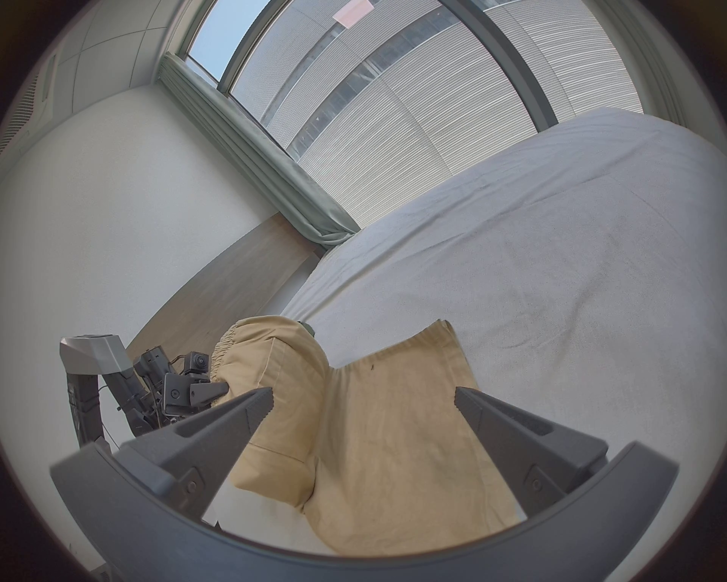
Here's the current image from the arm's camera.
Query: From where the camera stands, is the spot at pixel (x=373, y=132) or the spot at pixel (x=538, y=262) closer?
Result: spot at pixel (x=538, y=262)
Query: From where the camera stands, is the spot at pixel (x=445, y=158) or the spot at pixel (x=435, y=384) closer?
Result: spot at pixel (x=435, y=384)
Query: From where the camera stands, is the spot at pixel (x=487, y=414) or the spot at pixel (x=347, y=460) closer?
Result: spot at pixel (x=487, y=414)
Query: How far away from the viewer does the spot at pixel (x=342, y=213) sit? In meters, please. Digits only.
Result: 1.300
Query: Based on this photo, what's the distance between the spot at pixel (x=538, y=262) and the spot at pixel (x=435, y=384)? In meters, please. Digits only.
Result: 0.221
